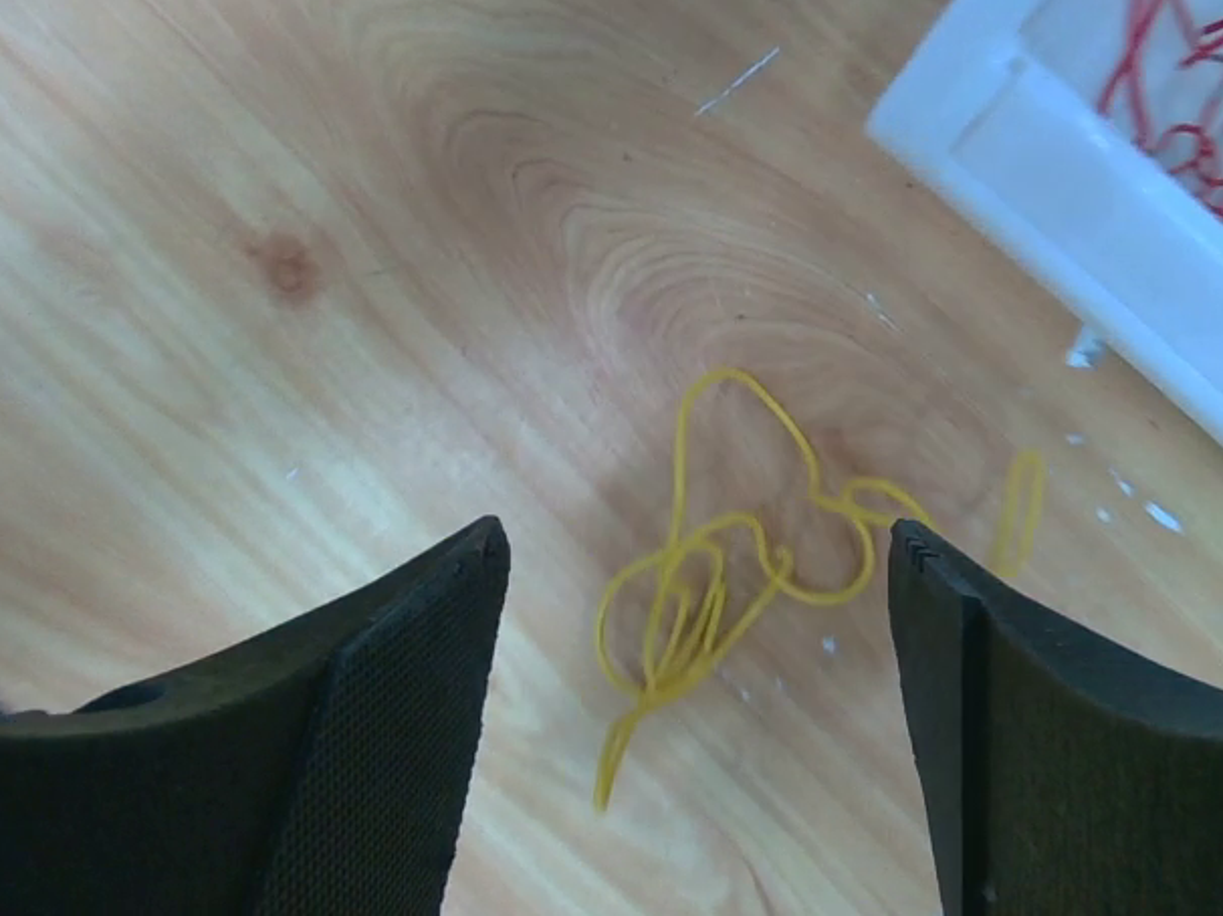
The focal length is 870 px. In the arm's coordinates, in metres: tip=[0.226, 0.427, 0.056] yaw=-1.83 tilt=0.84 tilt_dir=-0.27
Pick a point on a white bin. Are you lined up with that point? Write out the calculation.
White bin: pixel (1179, 273)
Going straight down, the gripper lands at: (706, 511)
Error right in the picture ≈ 0.082 m
Error up in the picture ≈ 0.046 m
Picture right, in the arm's axes = (cos(yaw), sin(yaw)) = (cos(-1.83), sin(-1.83)) = (-0.256, -0.967)
Picture up, in the arm's axes = (-sin(yaw), cos(yaw)) = (0.967, -0.256)
Move = error right · picture right + error up · picture up = 0.082 · (-0.256, -0.967) + 0.046 · (0.967, -0.256) = (0.023, -0.091) m
New position = tip + move = (0.226, 0.427) + (0.023, -0.091) = (0.249, 0.336) m
Length of the move = √(0.023² + (-0.091)²) = 0.094 m
Lined up (within 0.02 m)? 0.094 ≥ 0.02, so no
